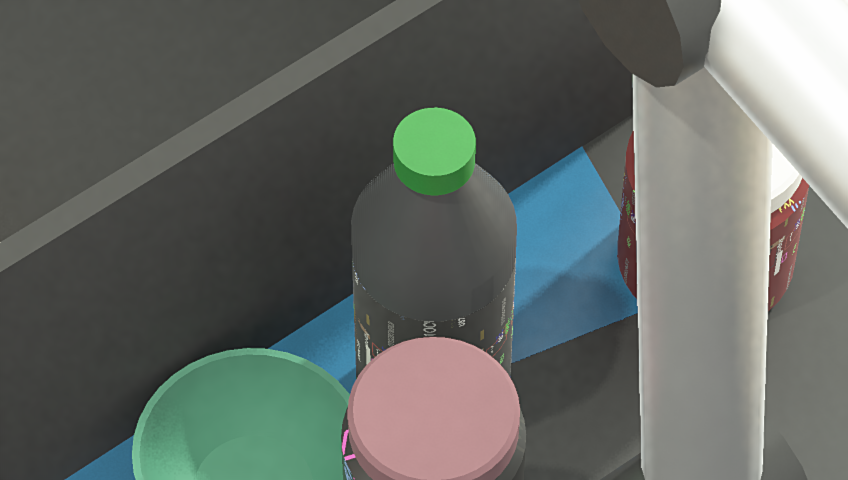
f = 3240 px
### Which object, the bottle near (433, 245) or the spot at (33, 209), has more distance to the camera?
spot at (33, 209)

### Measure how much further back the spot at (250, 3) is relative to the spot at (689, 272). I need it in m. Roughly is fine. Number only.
0.4

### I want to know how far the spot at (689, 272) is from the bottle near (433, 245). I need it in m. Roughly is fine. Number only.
0.2

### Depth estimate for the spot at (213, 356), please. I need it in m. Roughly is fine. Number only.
1.3

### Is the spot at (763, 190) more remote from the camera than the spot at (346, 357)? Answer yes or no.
no

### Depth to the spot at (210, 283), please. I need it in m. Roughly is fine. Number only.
1.3

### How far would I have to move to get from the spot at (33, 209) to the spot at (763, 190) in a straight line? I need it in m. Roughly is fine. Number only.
0.5

